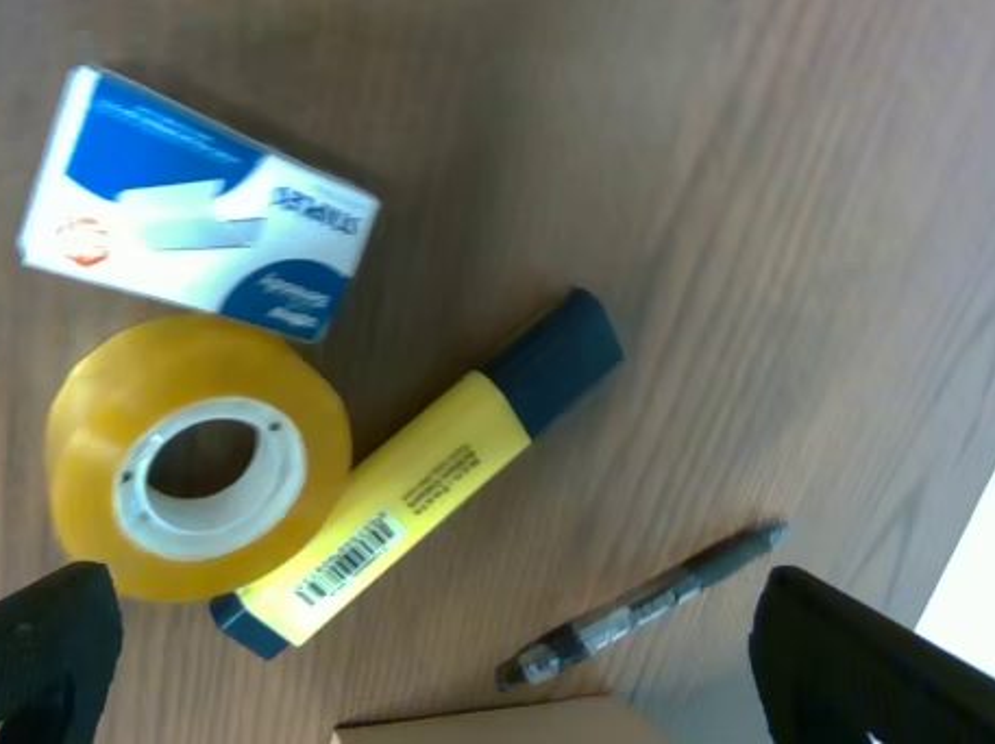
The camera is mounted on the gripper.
Input: Which edge of the image, left or right, is the yellowish tape roll closer to than the gripper is?
Output: Left.
Input: Does the left half of the photo contain less or more of the yellowish tape roll than the right half?
Output: More.
